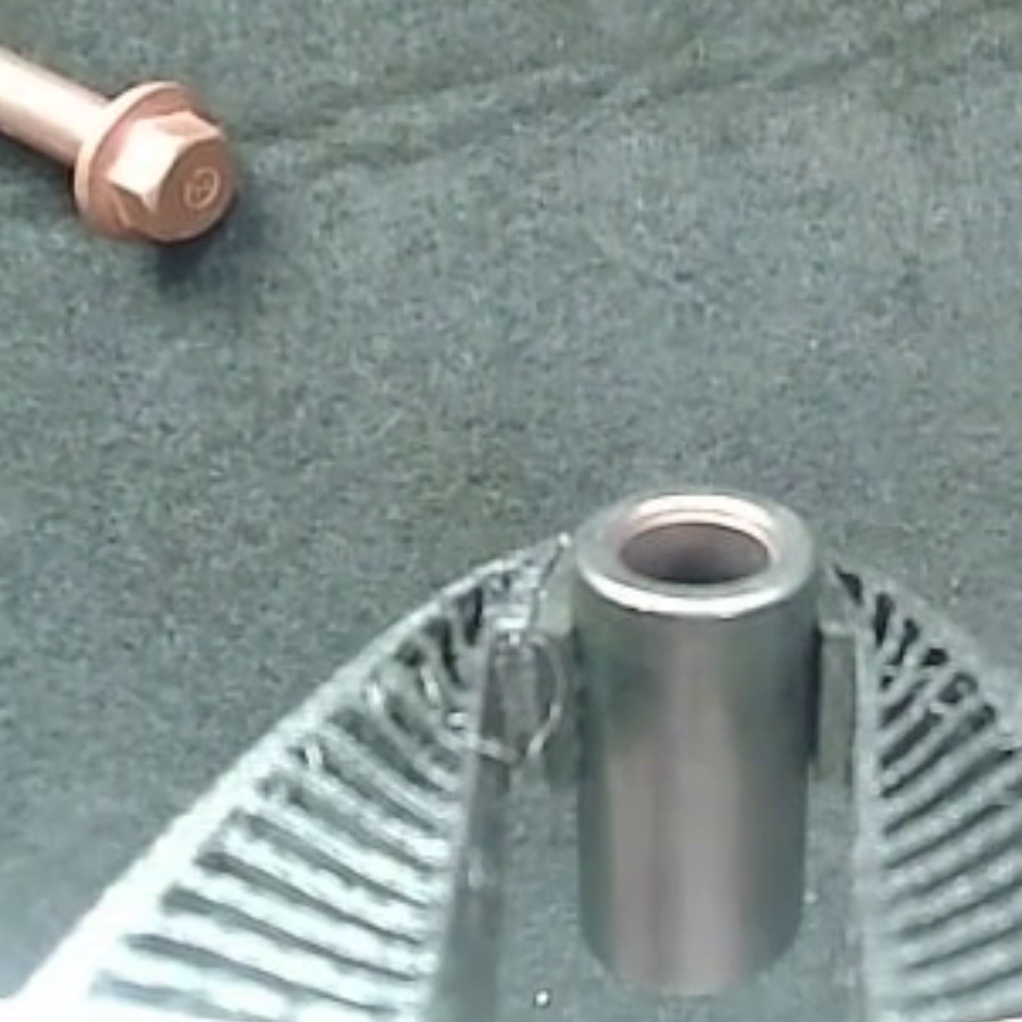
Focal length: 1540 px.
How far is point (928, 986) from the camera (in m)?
0.084
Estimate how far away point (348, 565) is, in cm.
19.1
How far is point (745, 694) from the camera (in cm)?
11.7
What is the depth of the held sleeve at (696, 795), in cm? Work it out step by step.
Real size ~ 4.1 cm
Edges: (696, 494), (696, 993)
Apparent size = 993 - 494 = 499 px
Distance = focal length * real size / apparent size = 1540 * 4.1 / 499 = 12.7 cm
